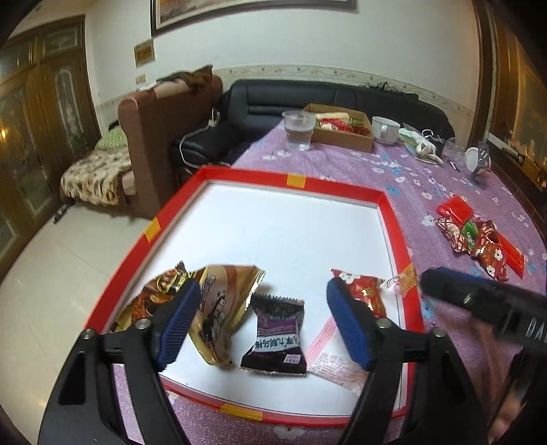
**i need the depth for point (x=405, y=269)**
The camera is 16.6 centimetres from point (x=405, y=269).

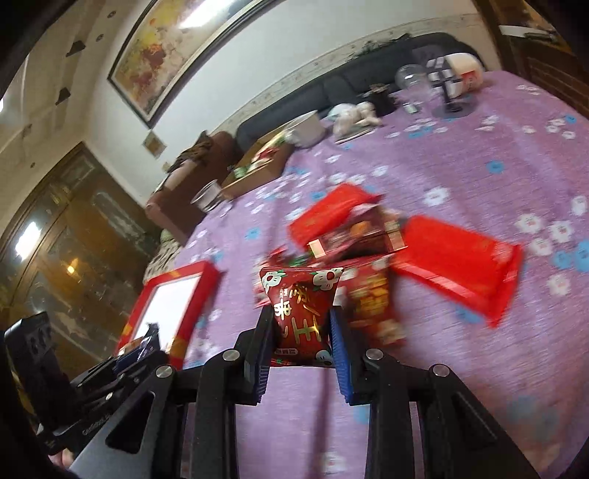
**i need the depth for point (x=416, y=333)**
The camera is 13.0 centimetres from point (x=416, y=333).

